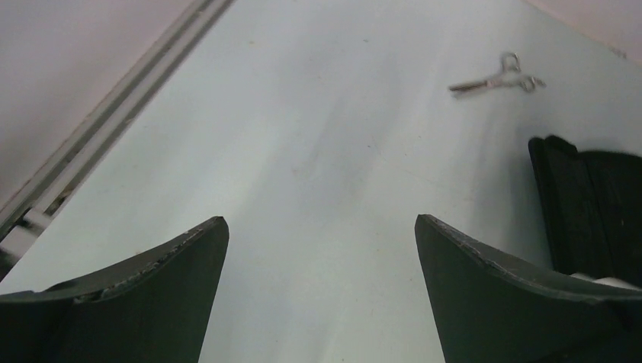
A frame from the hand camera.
- Depth-wise, how much farther is the spot at pixel column 603, row 151 than the spot at pixel column 214, row 130? A rough figure will do. Answer in a sentence.
- The spot at pixel column 603, row 151 sits deeper in the scene than the spot at pixel column 214, row 130, by 94 millimetres.
- As seen in the photo, which lies farther from the camera: the spot at pixel column 24, row 234 or the spot at pixel column 624, row 42? Answer in a sentence.
- Between the spot at pixel column 24, row 234 and the spot at pixel column 624, row 42, the greater distance from the camera belongs to the spot at pixel column 624, row 42.
- What is the direct line distance between the spot at pixel column 24, row 234 and the spot at pixel column 180, row 185? A rough figure will do. Answer in a sentence.
- A straight line from the spot at pixel column 24, row 234 to the spot at pixel column 180, row 185 would be 143 millimetres long.
